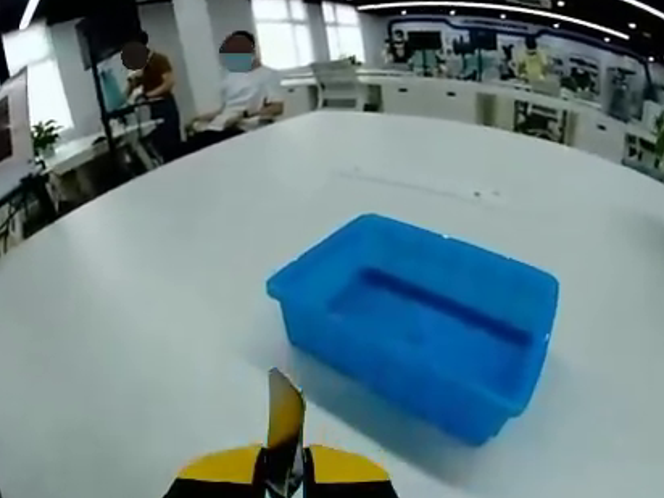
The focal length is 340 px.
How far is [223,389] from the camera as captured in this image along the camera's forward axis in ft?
0.661

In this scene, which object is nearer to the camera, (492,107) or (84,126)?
(492,107)

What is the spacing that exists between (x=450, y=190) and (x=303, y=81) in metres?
2.707

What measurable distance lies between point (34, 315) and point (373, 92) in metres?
2.831

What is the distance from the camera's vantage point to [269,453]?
8.7cm

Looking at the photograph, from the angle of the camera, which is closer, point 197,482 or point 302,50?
point 197,482

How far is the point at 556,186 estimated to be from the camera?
48.2 centimetres

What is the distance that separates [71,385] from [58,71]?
4401mm

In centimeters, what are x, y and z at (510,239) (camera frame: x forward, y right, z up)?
(34.4, 20.0, 1.4)

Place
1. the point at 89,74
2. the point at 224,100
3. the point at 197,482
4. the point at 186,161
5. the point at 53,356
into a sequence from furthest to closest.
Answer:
the point at 89,74
the point at 224,100
the point at 186,161
the point at 53,356
the point at 197,482

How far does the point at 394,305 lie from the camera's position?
0.847 ft

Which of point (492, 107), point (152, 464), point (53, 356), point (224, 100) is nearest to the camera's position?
point (152, 464)

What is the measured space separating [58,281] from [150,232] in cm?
14.4

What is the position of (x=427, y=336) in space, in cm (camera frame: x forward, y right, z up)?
(23.1, 6.9, -6.0)

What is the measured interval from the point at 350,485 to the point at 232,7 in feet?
13.099

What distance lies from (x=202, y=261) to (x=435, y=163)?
0.422 metres

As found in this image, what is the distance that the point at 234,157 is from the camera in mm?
696

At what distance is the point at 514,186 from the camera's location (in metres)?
0.475

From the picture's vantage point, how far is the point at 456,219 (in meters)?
0.385

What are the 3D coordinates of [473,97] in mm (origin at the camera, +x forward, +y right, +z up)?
(2063, 1004, 1054)

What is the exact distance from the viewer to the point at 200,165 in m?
0.671

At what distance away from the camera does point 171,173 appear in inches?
26.09

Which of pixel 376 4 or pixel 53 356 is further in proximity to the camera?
pixel 376 4
